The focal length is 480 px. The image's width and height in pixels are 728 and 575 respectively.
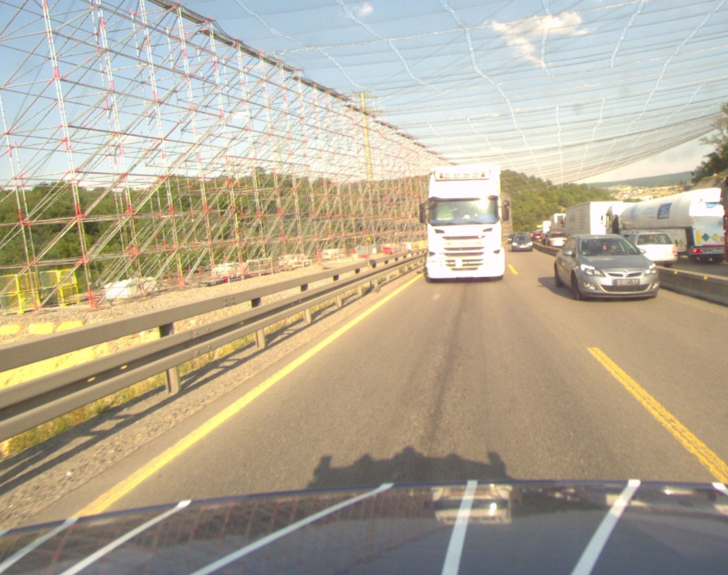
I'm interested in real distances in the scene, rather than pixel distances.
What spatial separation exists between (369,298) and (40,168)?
2290 cm

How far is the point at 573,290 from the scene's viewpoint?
1033 centimetres

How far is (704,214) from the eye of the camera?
55.2 ft

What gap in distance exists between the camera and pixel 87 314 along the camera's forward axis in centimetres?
2419

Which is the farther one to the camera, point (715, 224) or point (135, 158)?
point (135, 158)

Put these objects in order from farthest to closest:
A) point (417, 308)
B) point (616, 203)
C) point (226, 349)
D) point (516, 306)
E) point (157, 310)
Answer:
1. point (616, 203)
2. point (157, 310)
3. point (417, 308)
4. point (516, 306)
5. point (226, 349)

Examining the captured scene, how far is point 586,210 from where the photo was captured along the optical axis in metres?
36.4

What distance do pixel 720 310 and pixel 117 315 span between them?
21.7 m

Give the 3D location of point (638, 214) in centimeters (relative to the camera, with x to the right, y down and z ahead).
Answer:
(1491, -385, 2314)

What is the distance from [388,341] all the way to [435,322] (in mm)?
1632

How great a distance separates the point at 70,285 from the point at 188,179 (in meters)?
8.08

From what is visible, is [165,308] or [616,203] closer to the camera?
[165,308]

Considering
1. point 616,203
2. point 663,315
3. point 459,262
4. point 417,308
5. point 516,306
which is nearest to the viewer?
point 663,315

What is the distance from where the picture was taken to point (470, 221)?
573 inches

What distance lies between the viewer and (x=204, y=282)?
33.9 metres

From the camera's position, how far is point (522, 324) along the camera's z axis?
831cm

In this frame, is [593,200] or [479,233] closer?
[479,233]

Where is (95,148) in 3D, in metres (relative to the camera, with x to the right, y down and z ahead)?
(-14.20, -7.86, 30.07)

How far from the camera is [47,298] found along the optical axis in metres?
25.8

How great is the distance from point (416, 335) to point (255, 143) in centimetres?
3616

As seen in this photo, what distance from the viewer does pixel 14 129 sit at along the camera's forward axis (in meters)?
25.4

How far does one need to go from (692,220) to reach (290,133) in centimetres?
3103

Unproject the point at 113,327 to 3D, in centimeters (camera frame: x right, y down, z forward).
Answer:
(-943, 144, 2206)
